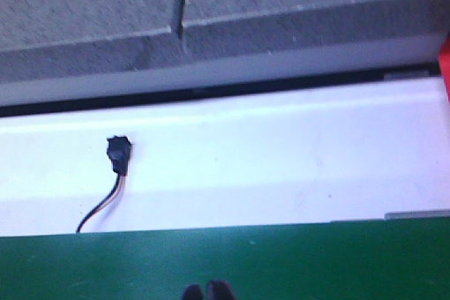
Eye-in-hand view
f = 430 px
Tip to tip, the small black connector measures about 0.038 metres.
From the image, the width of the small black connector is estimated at 0.021 metres.
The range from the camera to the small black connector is 0.421 metres.
